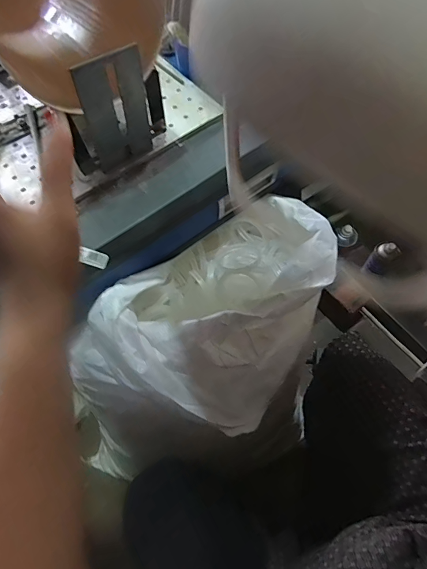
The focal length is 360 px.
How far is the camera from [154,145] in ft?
1.498

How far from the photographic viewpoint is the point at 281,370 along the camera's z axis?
1.587ft

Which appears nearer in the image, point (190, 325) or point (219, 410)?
point (190, 325)

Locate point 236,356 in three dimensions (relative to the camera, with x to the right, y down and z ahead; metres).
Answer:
(0.029, 0.088, 0.441)

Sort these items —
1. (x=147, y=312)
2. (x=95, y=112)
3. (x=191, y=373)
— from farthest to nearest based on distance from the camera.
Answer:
(x=147, y=312) → (x=191, y=373) → (x=95, y=112)

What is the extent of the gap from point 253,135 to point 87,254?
0.768ft

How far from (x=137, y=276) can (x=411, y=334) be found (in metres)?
0.778

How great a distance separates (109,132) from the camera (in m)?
0.399

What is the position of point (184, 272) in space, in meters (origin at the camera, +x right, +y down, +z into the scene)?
(-0.043, -0.017, 0.530)

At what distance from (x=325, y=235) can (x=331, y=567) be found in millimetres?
383

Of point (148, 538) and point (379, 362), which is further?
point (379, 362)

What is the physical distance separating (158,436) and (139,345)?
198mm

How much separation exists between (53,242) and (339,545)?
44.0 cm

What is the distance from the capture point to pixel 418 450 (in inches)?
17.85

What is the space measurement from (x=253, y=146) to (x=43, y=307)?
0.177 m

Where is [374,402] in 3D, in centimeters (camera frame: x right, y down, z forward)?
(22.0, 16.2, 49.6)

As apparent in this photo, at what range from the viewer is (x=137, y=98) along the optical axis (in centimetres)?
38.7

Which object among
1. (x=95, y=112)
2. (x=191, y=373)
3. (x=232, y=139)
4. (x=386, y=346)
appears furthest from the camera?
(x=386, y=346)

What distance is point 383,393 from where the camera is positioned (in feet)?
1.619

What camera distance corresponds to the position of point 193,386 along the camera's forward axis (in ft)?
1.448

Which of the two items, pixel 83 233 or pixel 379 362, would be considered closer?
pixel 83 233

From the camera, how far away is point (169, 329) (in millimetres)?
426

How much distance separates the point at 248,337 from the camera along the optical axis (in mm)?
446
